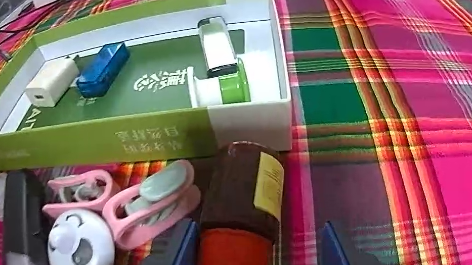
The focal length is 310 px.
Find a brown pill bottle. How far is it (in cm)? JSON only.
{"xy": [241, 211], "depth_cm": 11.1}
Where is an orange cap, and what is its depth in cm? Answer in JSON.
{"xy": [233, 257], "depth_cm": 10.3}
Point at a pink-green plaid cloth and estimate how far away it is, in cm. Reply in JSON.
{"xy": [435, 139], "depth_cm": 15.8}
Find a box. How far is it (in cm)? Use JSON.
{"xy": [146, 118], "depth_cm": 13.9}
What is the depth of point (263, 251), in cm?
10.9
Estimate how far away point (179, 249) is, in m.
0.095
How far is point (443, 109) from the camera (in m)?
0.172
